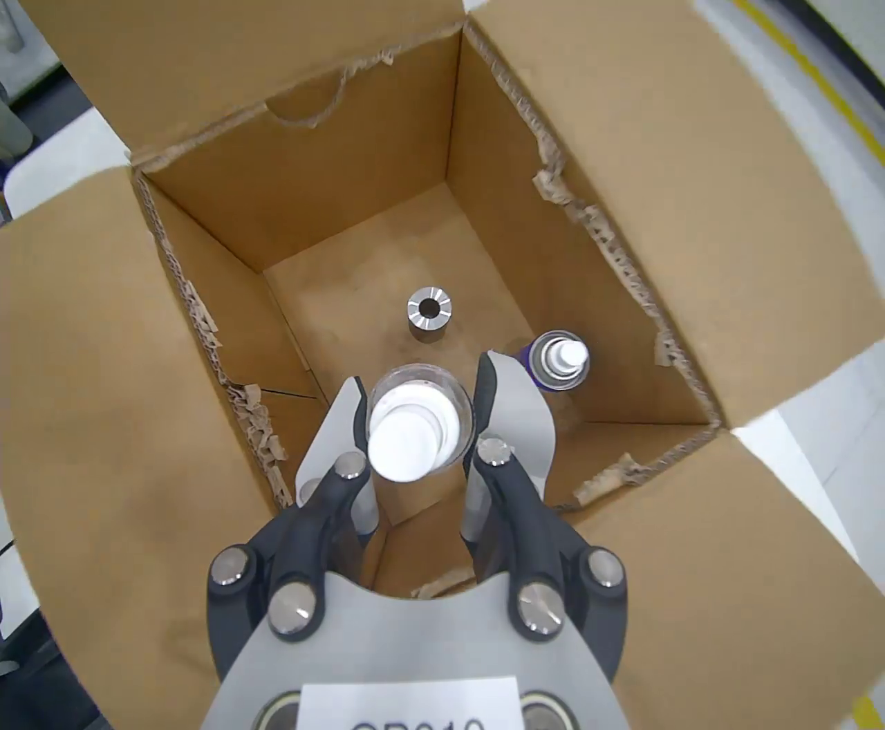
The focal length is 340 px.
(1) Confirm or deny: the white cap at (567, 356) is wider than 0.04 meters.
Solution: No
